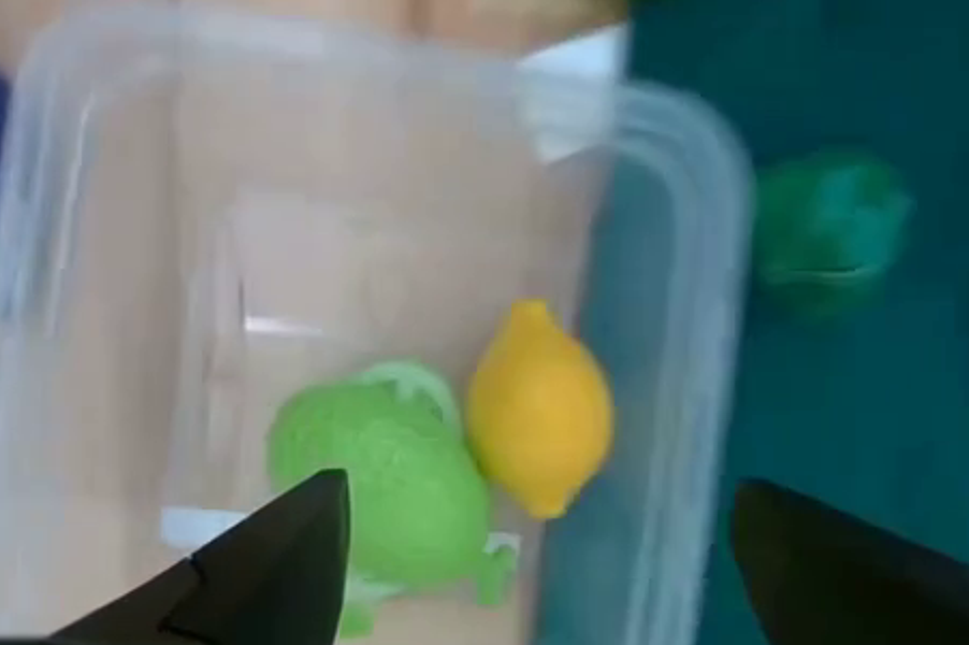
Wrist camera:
<question>After releasing the light green toy located at (381, 499), which way in the camera image should the wrist move to get to the yellow toy located at (540, 409), right or left?</question>
<answer>right</answer>
<question>To slide the yellow toy located at (540, 409) until it touches the light green toy located at (381, 499), which way, left or right, must the yellow toy located at (540, 409) be pushed as seen in the image?</question>
<answer>left</answer>
